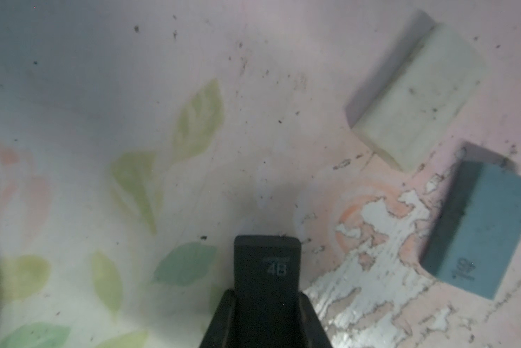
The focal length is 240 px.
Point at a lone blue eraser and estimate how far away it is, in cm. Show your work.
Position in the image: (481, 235)
Edges: (453, 285), (504, 165)
Apparent span = √((504 - 453)² + (285 - 165)²) = 130 px
Physical span ≈ 4.4 cm
Depth = focal length · physical span / apparent span = 240 · 4.4 / 130 = 8.1 cm
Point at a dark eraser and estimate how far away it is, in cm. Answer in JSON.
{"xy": [267, 261], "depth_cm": 8.6}
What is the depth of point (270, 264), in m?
0.086
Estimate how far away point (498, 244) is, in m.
0.086
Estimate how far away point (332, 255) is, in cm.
9.4
